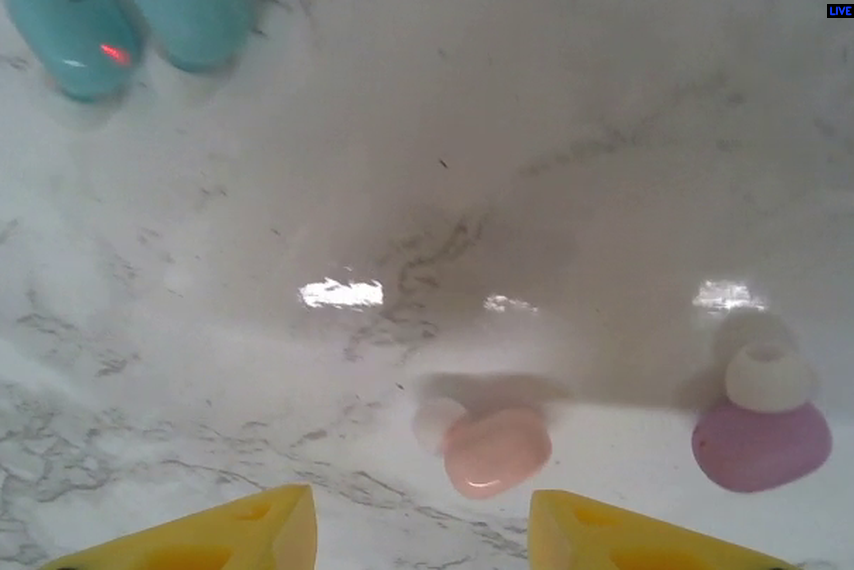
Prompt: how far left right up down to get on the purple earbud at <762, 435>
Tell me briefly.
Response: You'd go 5.5 cm to the right and 1.3 cm up.

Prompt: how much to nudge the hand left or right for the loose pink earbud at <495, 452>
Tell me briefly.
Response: Roughly 1.4 cm to the right for the loose pink earbud at <495, 452>.

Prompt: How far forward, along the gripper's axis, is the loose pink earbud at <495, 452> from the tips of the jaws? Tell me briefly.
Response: About 1.8 cm, forward only.

